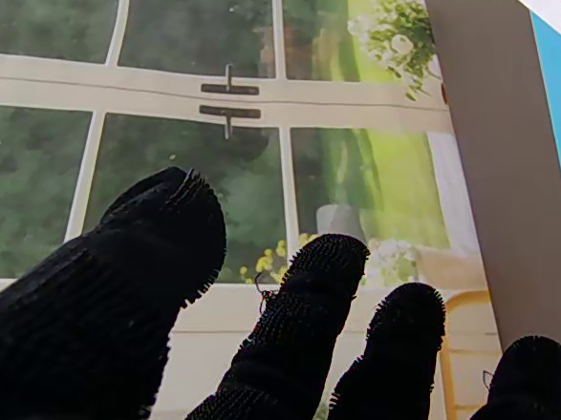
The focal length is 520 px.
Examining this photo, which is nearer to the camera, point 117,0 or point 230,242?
point 230,242

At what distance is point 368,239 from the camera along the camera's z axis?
544mm

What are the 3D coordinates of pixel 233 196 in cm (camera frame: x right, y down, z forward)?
(-4.7, -1.5, 54.7)

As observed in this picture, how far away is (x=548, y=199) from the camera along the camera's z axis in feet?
1.376

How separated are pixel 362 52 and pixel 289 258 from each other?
310 millimetres

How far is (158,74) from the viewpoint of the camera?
0.603m

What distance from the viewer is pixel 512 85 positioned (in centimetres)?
46.9

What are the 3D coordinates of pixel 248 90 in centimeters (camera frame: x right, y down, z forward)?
(-3.7, -14.1, 61.3)

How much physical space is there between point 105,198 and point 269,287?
183 millimetres

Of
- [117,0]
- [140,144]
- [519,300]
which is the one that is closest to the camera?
[519,300]

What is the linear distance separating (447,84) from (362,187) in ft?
0.613

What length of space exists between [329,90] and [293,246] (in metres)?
0.215

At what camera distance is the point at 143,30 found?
632 millimetres

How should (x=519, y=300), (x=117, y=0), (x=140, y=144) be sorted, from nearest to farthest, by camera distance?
(x=519, y=300) < (x=140, y=144) < (x=117, y=0)

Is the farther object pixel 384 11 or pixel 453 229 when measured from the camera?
pixel 384 11

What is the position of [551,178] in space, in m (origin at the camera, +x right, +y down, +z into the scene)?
(0.222, -0.025, 0.412)

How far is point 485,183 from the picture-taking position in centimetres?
53.5

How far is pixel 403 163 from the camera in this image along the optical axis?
594 mm

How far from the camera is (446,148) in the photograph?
612 mm

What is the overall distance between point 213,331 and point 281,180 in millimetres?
174

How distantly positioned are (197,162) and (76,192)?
120 mm

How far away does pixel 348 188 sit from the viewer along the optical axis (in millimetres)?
569
